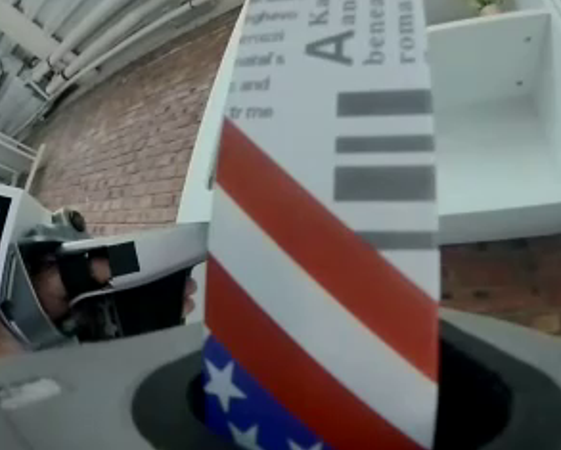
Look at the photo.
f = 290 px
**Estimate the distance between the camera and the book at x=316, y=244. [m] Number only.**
0.059

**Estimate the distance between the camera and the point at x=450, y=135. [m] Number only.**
0.551

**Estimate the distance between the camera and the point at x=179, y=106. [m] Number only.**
1.401

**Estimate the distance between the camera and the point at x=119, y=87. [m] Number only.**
2.032

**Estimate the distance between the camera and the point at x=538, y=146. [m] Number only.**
0.435

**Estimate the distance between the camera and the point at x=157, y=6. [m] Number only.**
1.464

